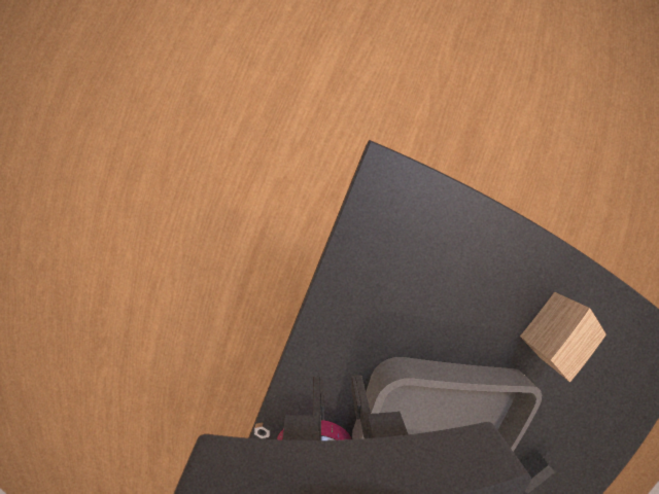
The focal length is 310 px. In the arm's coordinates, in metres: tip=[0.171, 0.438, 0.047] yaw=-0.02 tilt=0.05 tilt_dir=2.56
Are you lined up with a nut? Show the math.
Nut: pixel (261, 432)
Going straight down, the gripper lands at: (334, 305)
Offset right in the picture ≈ -0.079 m
Offset up in the picture ≈ -0.153 m
Picture right, in the arm's axes = (cos(yaw), sin(yaw)) = (cos(-0.02), sin(-0.02)) = (1.000, -0.020)
Picture up, in the arm's axes = (-sin(yaw), cos(yaw)) = (0.020, 1.000)
Move = offset right × picture right + offset up × picture up = -0.079 × (1.000, -0.020) + (-0.153) × (0.020, 1.000) = (-0.082, -0.151) m
New position = tip + move = (0.171, 0.438) + (-0.082, -0.151) = (0.089, 0.287) m
Length of the move = √((-0.082)² + (-0.151)²) = 0.172 m
Lined up (within 0.02 m)? 0.172 ≥ 0.02, so no
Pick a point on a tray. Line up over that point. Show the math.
Tray: pixel (452, 402)
Going straight down, the gripper lands at: (334, 305)
Offset right in the picture ≈ 0.129 m
Offset up in the picture ≈ -0.115 m
Picture right, in the arm's axes = (cos(yaw), sin(yaw)) = (cos(-0.02), sin(-0.02)) = (1.000, -0.020)
Picture up, in the arm's axes = (-sin(yaw), cos(yaw)) = (0.020, 1.000)
Move = offset right × picture right + offset up × picture up = 0.129 × (1.000, -0.020) + (-0.115) × (0.020, 1.000) = (0.127, -0.118) m
New position = tip + move = (0.171, 0.438) + (0.127, -0.118) = (0.298, 0.320) m
Length of the move = √(0.127² + (-0.118)²) = 0.173 m
Lined up already (within 0.02 m)? 0.173 ≥ 0.02, so no
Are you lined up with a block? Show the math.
Block: pixel (564, 334)
Going straight down, the gripper lands at: (334, 305)
Offset right in the picture ≈ 0.217 m
Offset up in the picture ≈ -0.021 m
Picture right, in the arm's axes = (cos(yaw), sin(yaw)) = (cos(-0.02), sin(-0.02)) = (1.000, -0.020)
Picture up, in the arm's axes = (-sin(yaw), cos(yaw)) = (0.020, 1.000)
Move = offset right × picture right + offset up × picture up = 0.217 × (1.000, -0.020) + (-0.021) × (0.020, 1.000) = (0.217, -0.025) m
New position = tip + move = (0.171, 0.438) + (0.217, -0.025) = (0.388, 0.413) m
Length of the move = √(0.217² + (-0.025)²) = 0.218 m
Lined up (within 0.02 m)? 0.218 ≥ 0.02, so no
